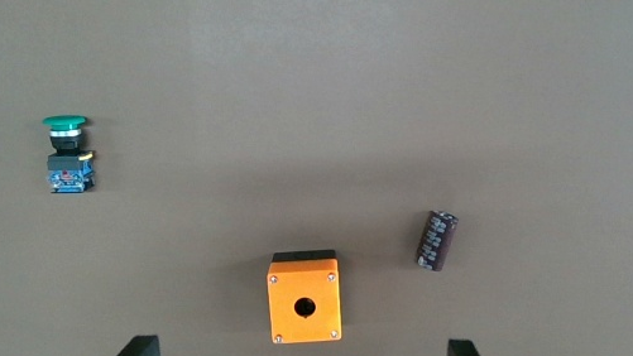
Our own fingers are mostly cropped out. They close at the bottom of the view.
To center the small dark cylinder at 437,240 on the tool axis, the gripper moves 12.0 cm right and 5.5 cm down.
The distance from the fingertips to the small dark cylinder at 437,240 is 38.5 cm.
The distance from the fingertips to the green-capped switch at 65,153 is 43.8 cm.
